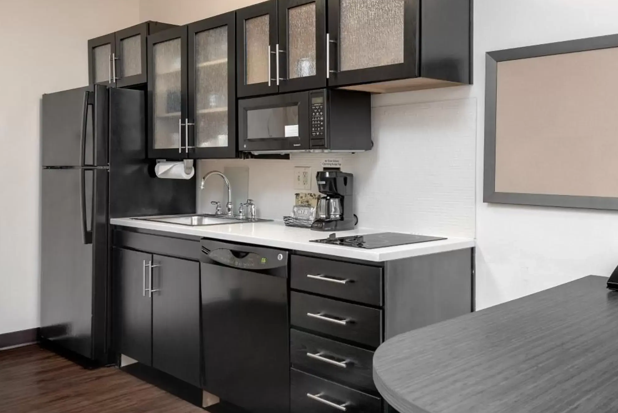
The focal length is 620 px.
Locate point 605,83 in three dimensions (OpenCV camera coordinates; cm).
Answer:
(104, -44, 224)

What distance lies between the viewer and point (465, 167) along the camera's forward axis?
268 cm

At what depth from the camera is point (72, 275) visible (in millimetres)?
3663

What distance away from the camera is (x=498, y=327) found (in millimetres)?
1468

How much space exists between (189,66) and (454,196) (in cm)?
168

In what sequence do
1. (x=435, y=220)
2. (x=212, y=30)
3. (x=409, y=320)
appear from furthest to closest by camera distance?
(x=212, y=30), (x=435, y=220), (x=409, y=320)

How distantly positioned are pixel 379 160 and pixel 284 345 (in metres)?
1.00

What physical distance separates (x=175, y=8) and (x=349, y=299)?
108 inches

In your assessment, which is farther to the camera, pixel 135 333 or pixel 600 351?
pixel 135 333

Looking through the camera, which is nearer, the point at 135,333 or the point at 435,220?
the point at 435,220

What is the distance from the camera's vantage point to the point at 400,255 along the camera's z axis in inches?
90.6

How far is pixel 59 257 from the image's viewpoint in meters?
3.78

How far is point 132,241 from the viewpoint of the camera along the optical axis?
3.47 metres

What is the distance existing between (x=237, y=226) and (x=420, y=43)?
1356 millimetres

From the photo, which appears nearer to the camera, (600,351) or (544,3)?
(600,351)

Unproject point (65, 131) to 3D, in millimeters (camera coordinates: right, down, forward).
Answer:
(-1503, -459, 3683)

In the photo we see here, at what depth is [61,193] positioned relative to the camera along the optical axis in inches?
147

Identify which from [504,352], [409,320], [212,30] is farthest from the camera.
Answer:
[212,30]

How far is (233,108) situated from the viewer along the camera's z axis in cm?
320

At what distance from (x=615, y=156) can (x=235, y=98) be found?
70.3 inches

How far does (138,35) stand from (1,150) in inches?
45.4

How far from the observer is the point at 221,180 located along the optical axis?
12.8 ft

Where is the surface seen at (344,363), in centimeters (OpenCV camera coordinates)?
(13, 59, 237)
